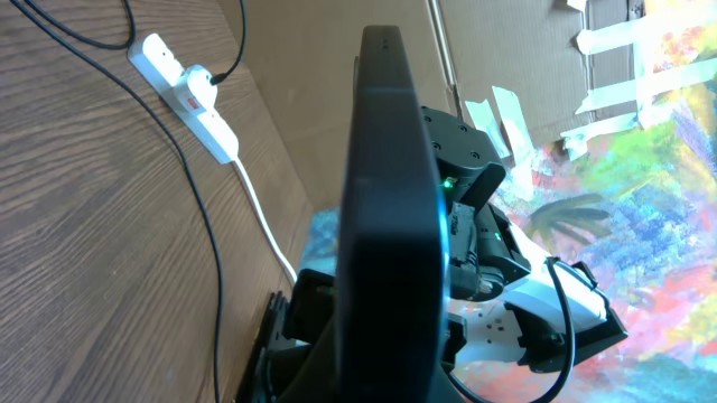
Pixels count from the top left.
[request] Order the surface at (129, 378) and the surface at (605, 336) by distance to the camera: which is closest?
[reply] It looks like the surface at (129, 378) is nearer.
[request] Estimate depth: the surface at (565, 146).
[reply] Maybe 919 millimetres.
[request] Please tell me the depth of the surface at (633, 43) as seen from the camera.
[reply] Looks like 805 millimetres.
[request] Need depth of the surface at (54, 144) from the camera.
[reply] About 321 millimetres from the camera.
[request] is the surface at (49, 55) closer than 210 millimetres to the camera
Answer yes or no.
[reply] No
